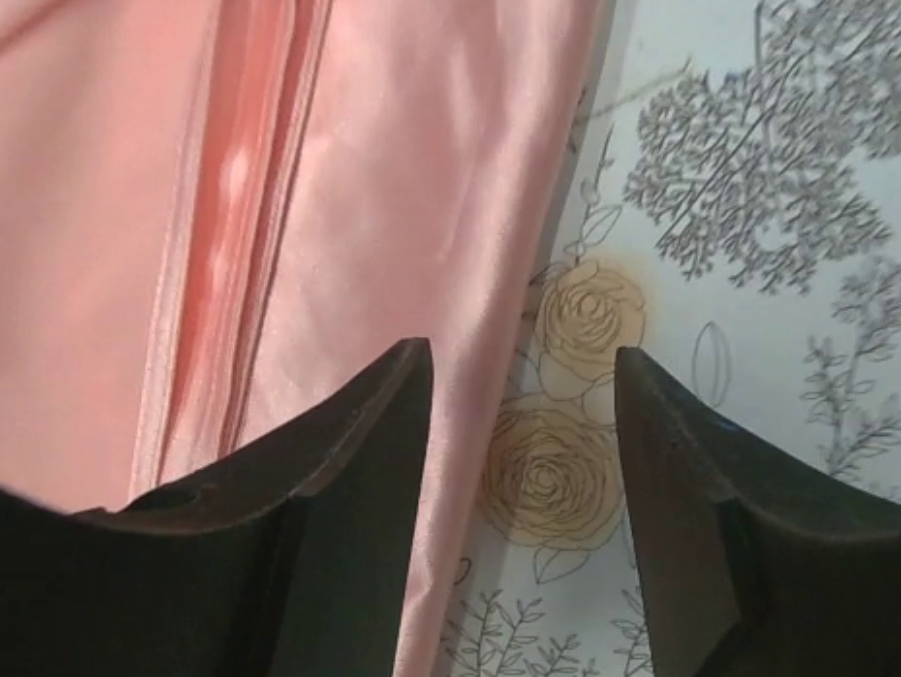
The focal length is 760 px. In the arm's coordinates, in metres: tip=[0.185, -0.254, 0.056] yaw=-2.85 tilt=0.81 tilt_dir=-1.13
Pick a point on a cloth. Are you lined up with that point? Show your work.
Cloth: pixel (247, 158)
Going straight down, the gripper lands at: (544, 334)
Gap right in the picture ≈ -0.071 m
Gap up in the picture ≈ 0.042 m
Picture right, in the arm's axes = (cos(yaw), sin(yaw)) = (cos(-2.85), sin(-2.85)) = (-0.958, -0.287)
Picture up, in the arm's axes = (-sin(yaw), cos(yaw)) = (0.287, -0.958)
Move = gap right * picture right + gap up * picture up = -0.071 * (-0.958, -0.287) + 0.042 * (0.287, -0.958) = (0.080, -0.020) m
New position = tip + move = (0.185, -0.254) + (0.080, -0.020) = (0.265, -0.274) m
Distance to move = sqrt(0.080^2 + (-0.020)^2) = 0.082 m
Lined up (within 0.02 m)? 0.082 >= 0.02, so no
